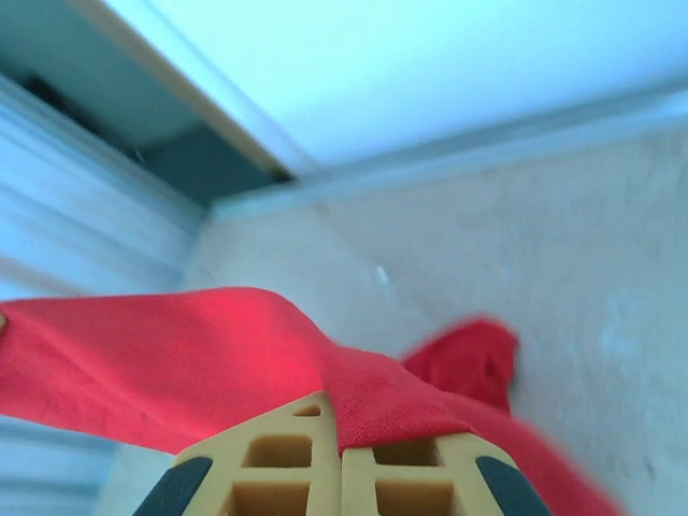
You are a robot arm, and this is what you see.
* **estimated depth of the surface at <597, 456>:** 0.345 meters.
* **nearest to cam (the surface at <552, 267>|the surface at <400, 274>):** The surface at <552, 267>.
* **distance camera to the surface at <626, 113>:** 0.470 meters.
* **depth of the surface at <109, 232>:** 0.796 meters.
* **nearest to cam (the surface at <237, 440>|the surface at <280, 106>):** The surface at <237, 440>.
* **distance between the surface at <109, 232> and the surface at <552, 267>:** 0.752 meters.
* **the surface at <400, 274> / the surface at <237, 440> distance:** 0.482 meters.
